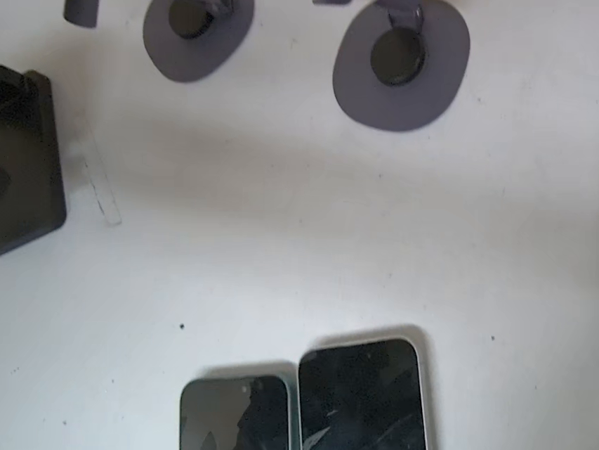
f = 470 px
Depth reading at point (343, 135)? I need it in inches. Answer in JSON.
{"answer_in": 11.8}
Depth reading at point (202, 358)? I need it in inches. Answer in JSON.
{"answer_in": 12.2}
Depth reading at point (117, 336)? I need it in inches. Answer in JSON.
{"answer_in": 13.7}
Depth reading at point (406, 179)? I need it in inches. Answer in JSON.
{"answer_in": 10.6}
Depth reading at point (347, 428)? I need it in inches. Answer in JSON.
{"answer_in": 9.6}
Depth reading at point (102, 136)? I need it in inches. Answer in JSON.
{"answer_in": 15.6}
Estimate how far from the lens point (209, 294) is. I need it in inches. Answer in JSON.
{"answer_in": 12.6}
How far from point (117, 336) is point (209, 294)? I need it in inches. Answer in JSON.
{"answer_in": 2.7}
